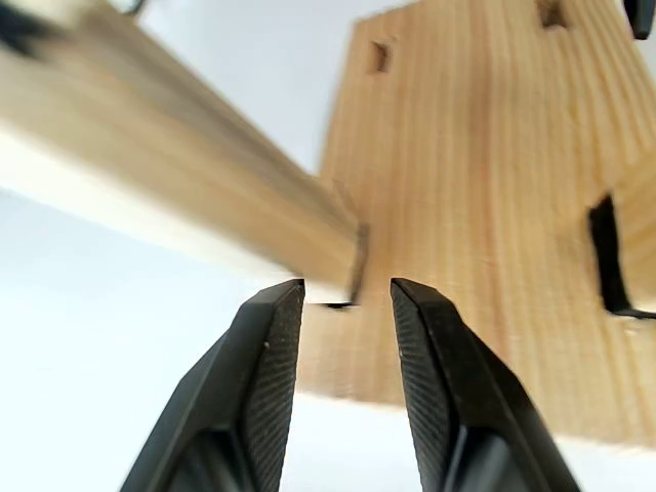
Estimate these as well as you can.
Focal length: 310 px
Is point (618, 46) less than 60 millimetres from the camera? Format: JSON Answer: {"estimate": false}
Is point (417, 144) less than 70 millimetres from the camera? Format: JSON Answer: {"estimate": false}
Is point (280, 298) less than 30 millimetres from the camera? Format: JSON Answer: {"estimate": false}
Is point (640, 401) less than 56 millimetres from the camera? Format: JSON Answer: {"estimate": false}
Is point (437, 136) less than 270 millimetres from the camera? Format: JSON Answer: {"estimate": true}
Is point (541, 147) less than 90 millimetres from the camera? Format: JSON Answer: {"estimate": false}
